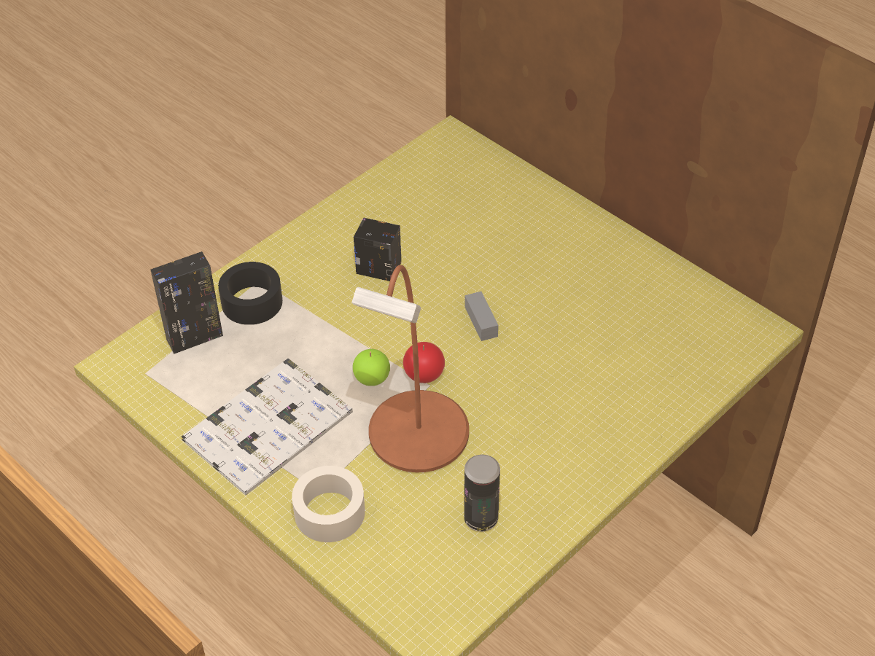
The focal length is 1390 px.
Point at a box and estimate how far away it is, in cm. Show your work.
Pixel: (377, 248)
Edges: (371, 276), (383, 221)
Size in pixels = √((383 − 371)² + (276 − 221)²) = 56 px
Physical size ≈ 10.4 cm
Depth = focal length × physical size / size in pixels = 1390 × 10.4 / 56 = 258.1 cm
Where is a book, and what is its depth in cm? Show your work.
Pixel: (266, 426)
Edges: (213, 466), (319, 383)
Size in pixels = √((319 − 213)² + (466 − 383)²) = 135 px
Physical size ≈ 23.1 cm
Depth = focal length × physical size / size in pixels = 1390 × 23.1 / 135 = 237.8 cm
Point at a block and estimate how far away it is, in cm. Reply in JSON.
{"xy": [481, 315], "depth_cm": 240.4}
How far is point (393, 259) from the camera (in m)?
2.474
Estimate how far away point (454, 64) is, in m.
2.712
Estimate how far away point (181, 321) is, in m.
2.345
